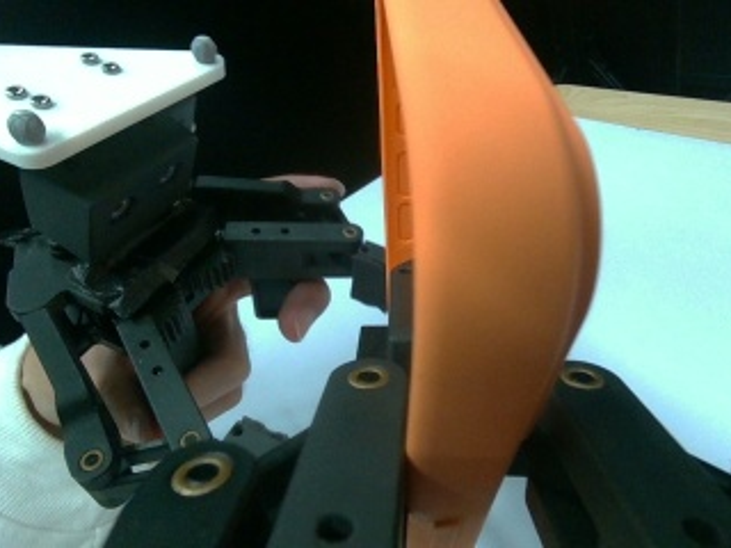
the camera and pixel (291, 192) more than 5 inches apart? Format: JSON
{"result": true}
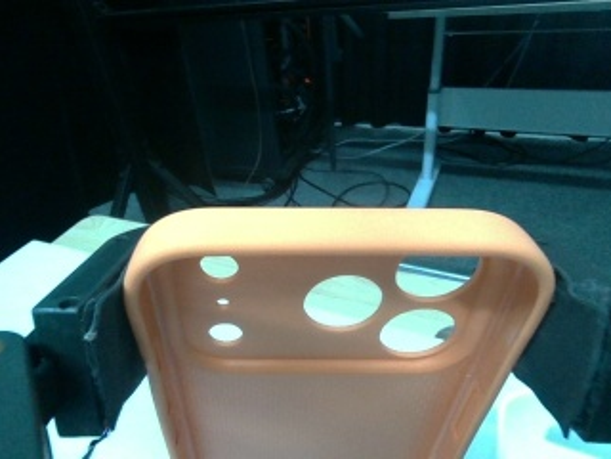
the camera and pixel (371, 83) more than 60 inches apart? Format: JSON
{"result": true}
